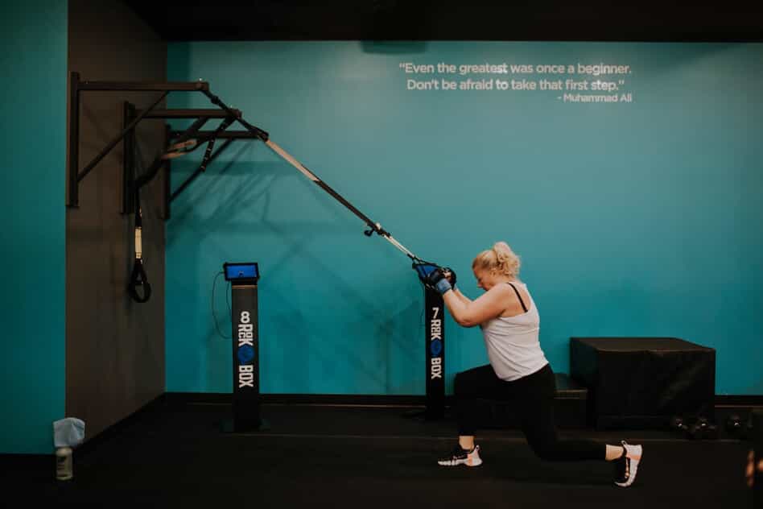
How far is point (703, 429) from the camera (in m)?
3.79
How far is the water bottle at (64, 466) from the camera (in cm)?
311.7
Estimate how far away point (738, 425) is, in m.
3.85
